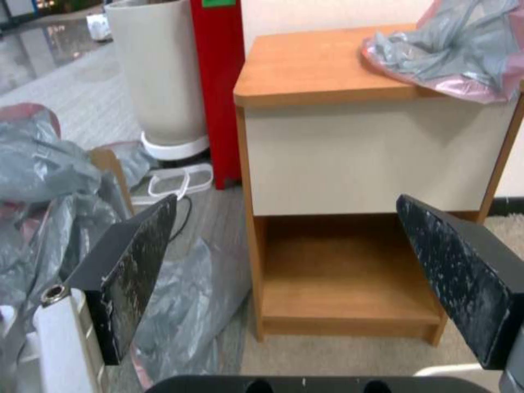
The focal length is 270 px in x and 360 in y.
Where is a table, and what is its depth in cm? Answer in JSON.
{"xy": [327, 158], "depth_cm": 39.7}
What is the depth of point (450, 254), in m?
0.091
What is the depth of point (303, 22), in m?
0.632
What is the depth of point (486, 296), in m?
0.076
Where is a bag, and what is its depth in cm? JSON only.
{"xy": [453, 49], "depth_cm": 35.5}
